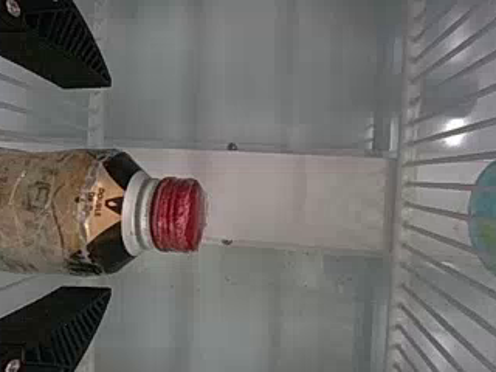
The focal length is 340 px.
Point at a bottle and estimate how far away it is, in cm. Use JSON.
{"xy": [62, 213], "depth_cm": 14.6}
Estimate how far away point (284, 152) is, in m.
0.31
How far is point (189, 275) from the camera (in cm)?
33.5
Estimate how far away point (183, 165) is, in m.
0.32
